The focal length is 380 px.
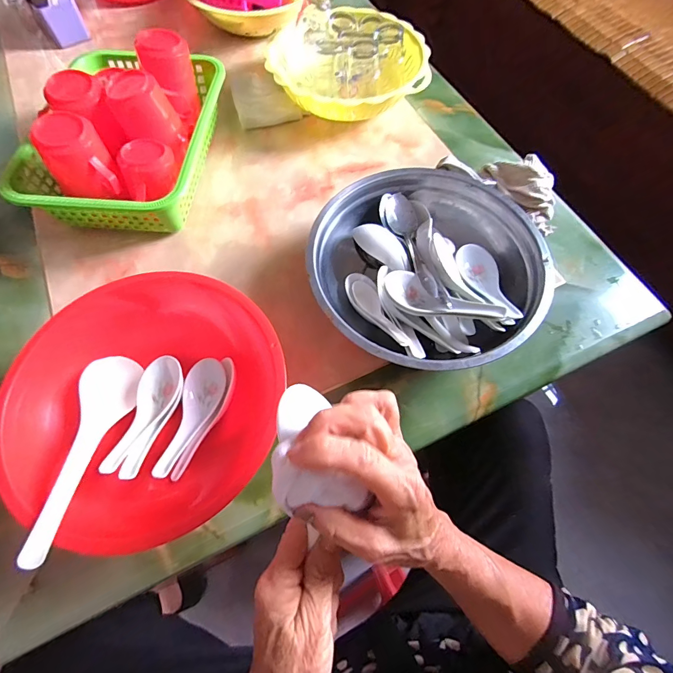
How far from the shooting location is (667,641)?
3.303ft

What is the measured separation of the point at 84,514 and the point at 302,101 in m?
0.58

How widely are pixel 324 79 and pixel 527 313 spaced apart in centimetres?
48.7

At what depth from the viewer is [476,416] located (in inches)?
16.32

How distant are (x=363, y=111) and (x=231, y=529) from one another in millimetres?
567

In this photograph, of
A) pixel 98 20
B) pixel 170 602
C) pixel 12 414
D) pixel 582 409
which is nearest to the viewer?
pixel 12 414

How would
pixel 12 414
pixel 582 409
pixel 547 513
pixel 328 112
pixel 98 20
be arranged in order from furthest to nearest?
pixel 582 409 > pixel 98 20 > pixel 328 112 > pixel 547 513 > pixel 12 414

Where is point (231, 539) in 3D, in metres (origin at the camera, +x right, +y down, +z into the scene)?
(-0.101, 0.197, 0.368)

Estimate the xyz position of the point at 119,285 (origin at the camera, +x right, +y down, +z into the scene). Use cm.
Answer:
(-21.4, -5.0, 37.6)

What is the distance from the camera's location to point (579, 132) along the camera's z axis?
0.91 meters

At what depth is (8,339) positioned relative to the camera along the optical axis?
1.479 ft

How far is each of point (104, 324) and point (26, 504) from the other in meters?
0.17

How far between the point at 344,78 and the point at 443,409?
49.9 cm

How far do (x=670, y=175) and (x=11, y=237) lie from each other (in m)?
1.12

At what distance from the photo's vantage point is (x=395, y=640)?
355 millimetres

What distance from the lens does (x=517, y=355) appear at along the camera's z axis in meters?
0.44

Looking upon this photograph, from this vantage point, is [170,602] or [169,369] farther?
[170,602]

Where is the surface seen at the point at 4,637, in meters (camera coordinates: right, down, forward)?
(-0.290, 0.264, 0.333)

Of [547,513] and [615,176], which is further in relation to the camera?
[615,176]

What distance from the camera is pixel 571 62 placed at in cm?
86.0

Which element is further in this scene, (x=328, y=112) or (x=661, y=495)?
(x=661, y=495)

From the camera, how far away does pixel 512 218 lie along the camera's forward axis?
0.45 m

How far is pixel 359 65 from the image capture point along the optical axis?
593 millimetres
